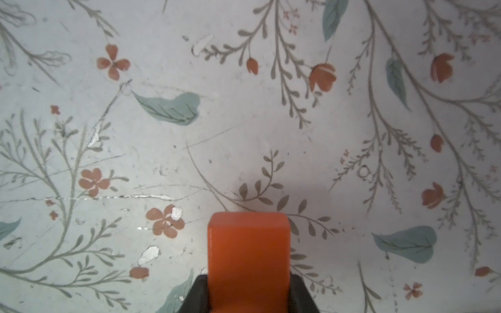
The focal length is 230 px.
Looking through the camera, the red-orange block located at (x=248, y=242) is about 3.1 in away.
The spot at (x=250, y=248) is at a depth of 3.1 in.
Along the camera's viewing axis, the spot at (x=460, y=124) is 4.2 in out.
